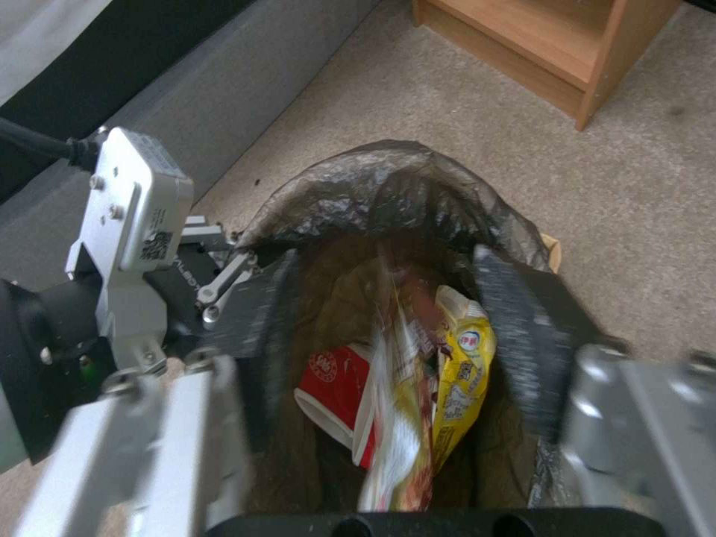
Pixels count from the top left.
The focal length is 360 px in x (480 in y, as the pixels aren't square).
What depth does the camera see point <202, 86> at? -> approx. 24.9 inches
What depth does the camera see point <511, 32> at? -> approx. 25.9 inches
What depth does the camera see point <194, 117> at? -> approx. 25.5 inches
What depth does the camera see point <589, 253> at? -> approx. 21.4 inches
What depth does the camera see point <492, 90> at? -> approx. 27.6 inches
